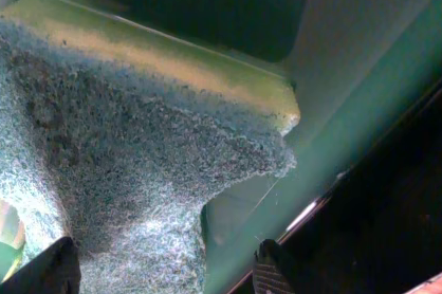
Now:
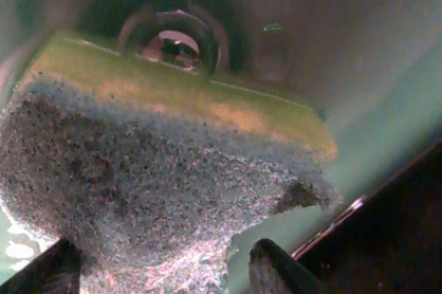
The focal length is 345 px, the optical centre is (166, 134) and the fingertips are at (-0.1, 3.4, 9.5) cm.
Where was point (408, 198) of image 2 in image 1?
[385, 169]
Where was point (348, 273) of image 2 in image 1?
[327, 252]
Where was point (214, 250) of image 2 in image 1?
[181, 219]
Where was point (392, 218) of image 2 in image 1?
[369, 191]
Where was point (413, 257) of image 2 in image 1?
[386, 233]
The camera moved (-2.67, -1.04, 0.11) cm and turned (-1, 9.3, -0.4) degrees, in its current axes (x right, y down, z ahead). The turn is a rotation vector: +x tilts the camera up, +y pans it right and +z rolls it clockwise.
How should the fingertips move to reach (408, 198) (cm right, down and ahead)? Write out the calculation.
Same point in image 1: (385, 169)
Lens distortion: small
Corrected for the turn = (385, 169) rotated by (1, -9.3, 0.4) degrees = (313, 162)
Shift in x = 313 − 408 = -95 px
Pixels from centre = 313 − 166 = 147 px
Depth = (focal length × move right − pixels from centre × move ahead) ÷ shift = (345 × (-2.67) − 147 × 0.11) ÷ (-95) = (-921.15 − 16.17) ÷ (-95) = -937.32 ÷ (-95) = 9.9 cm
Right of the camera = (x − centre x) × depth ÷ focal length = (408 − 166) × 9.9 ÷ 345 = 6.9 cm
Down from the camera = (y − centre y) × depth ÷ focal length = (198 − 134) × 9.9 ÷ 345 = 1.8 cm
Offset = (right, down, depth) − fingertips = (6.9, 1.8, 9.9) − (-0.1, 3.4, 9.5) = (7.0, -1.6, 0.4) cm
Between the fingers? no
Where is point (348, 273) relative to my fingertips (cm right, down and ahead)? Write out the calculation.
Same point in image 1: (327, 252)
Lens distortion: small
Corrected for the turn = (327, 252) rotated by (1, -9.3, 0.4) degrees = (262, 240)
Shift in x = 262 − 348 = -86 px
Pixels from centre = 262 − 166 = 96 px
Depth = (focal length × move right − pixels from centre × move ahead) ÷ shift = (345 × (-2.67) − 96 × 0.11) ÷ (-86) = (-921.15 − 10.56) ÷ (-86) = -931.71 ÷ (-86) = 10.8 cm
Right of the camera = (x − centre x) × depth ÷ focal length = (348 − 166) × 10.8 ÷ 345 = 5.7 cm
Down from the camera = (y − centre y) × depth ÷ focal length = (273 − 134) × 10.8 ÷ 345 = 4.4 cm
Offset = (right, down, depth) − fingertips = (5.7, 4.4, 10.8) − (-0.1, 3.4, 9.5) = (5.8, 1.0, 1.3) cm
Between the fingers? no
